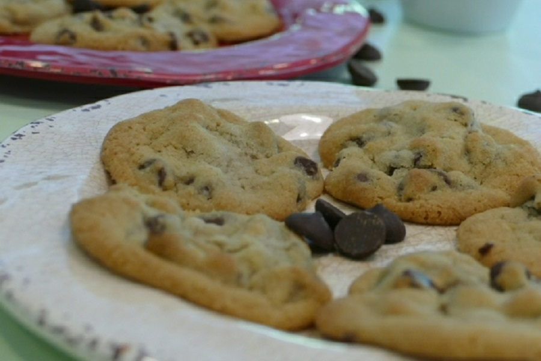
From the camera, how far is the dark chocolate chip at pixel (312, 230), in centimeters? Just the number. 29.8
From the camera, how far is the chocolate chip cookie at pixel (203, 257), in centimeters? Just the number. 26.9
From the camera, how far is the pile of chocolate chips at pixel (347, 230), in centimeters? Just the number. 30.1
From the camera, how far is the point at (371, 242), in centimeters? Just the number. 29.8
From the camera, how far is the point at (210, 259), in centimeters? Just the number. 26.8
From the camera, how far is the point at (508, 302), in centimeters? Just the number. 25.7
